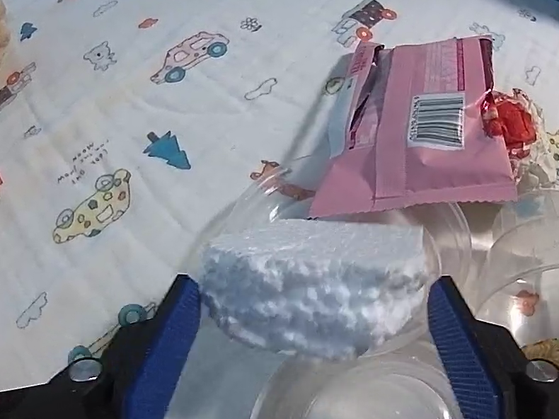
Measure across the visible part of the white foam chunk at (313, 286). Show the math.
Physical size ≈ 6.0 cm
Edge pixels: (198, 277), (424, 296)
Apparent size = sqrt((424 - 198)^2 + (296 - 277)^2) = 227 px
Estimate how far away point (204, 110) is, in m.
0.230
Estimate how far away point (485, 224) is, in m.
0.175
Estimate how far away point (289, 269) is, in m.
0.106
